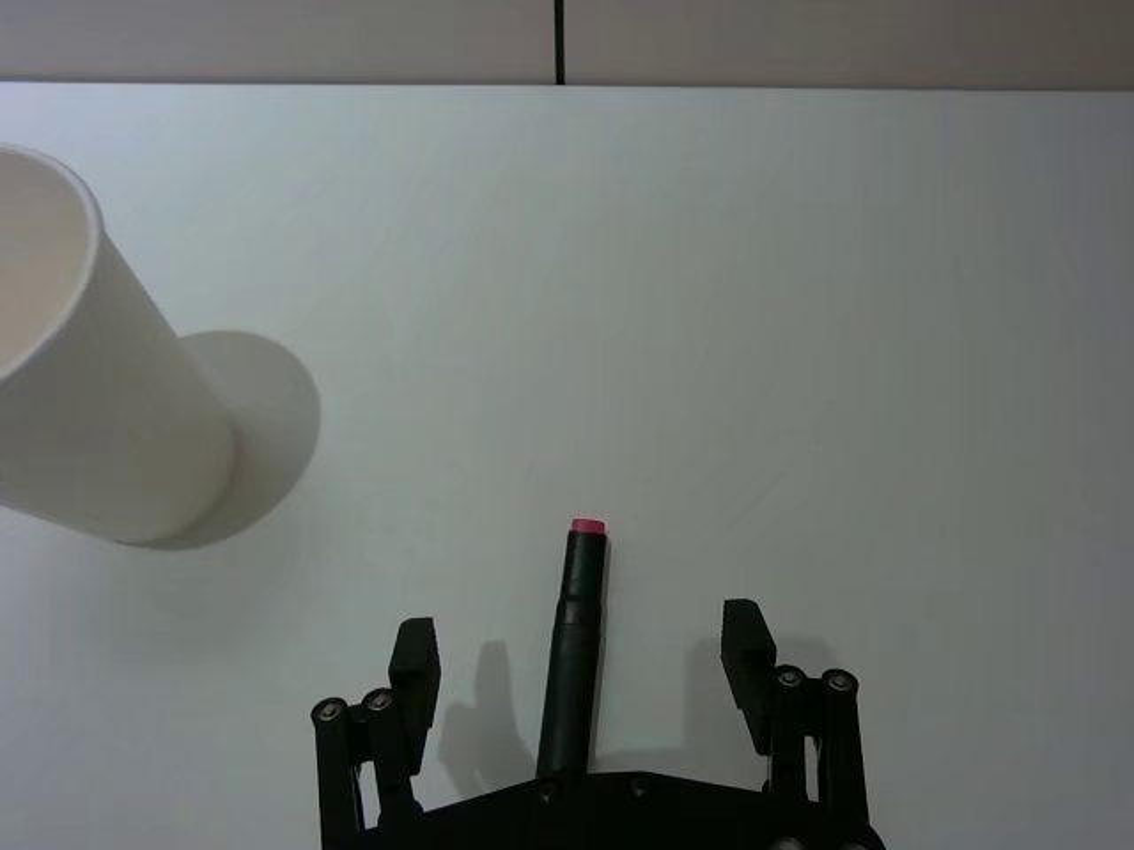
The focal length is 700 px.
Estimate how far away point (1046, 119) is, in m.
0.363
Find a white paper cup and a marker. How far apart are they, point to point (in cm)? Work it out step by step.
White paper cup: pixel (116, 434), depth ≈ 19.7 cm
Marker: pixel (576, 636), depth ≈ 23.7 cm
Gap across the image ≈ 14.9 cm
Depth gap = 23.7 - 19.7 = 4.0 cm
Straight-line distance = √(gap across the image² + depth gap²) = √(14.9² + 4.0²) = 15.4 cm
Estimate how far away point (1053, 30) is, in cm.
33.2
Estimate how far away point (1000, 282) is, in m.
0.327
